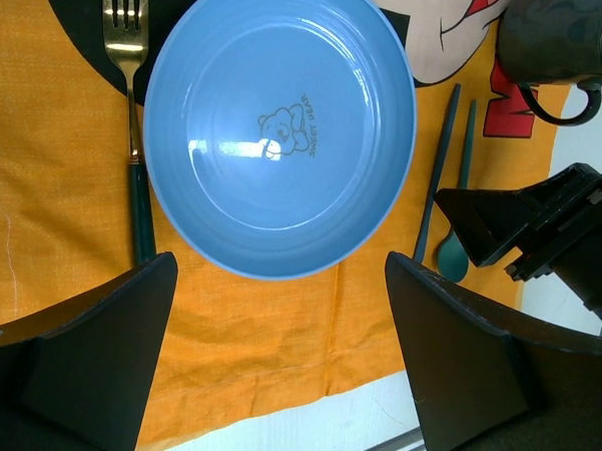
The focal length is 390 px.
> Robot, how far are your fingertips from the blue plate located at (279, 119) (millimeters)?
Close to 148 mm.
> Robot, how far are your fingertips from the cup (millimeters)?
Close to 319 mm.
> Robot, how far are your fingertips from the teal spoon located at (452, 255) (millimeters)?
Close to 299 mm.
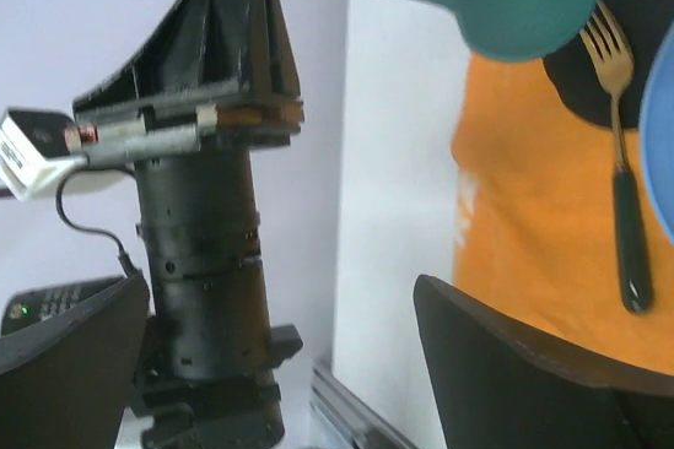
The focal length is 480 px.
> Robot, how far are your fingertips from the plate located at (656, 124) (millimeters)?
Close to 228 mm.
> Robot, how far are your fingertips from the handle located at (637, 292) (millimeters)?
Close to 239 mm.
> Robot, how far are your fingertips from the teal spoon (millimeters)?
Close to 122 mm.
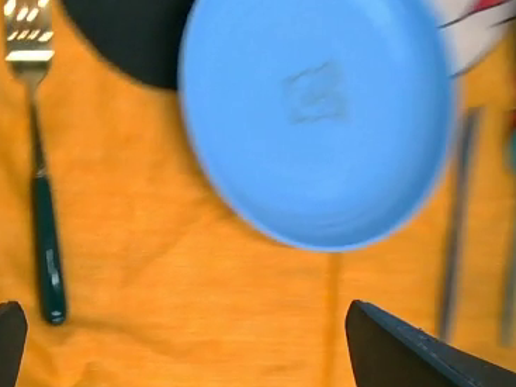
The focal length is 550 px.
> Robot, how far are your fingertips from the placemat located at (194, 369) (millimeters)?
Close to 207 mm.
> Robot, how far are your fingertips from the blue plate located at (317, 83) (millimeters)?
Close to 266 mm.
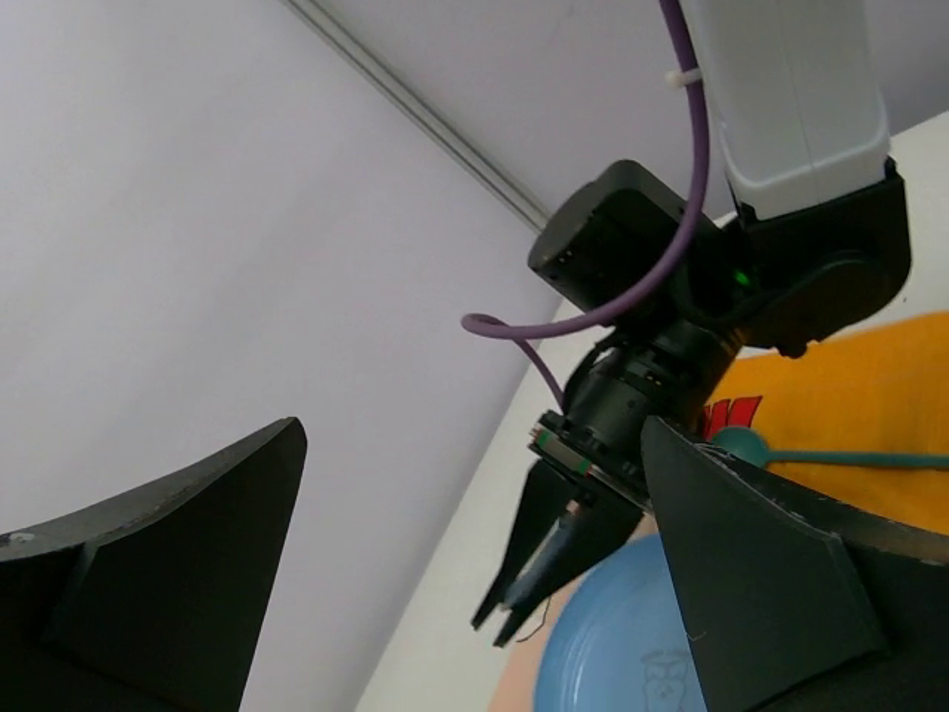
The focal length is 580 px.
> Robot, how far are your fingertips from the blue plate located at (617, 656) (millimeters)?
Close to 335 mm.
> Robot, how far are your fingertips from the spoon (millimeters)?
Close to 340 mm.
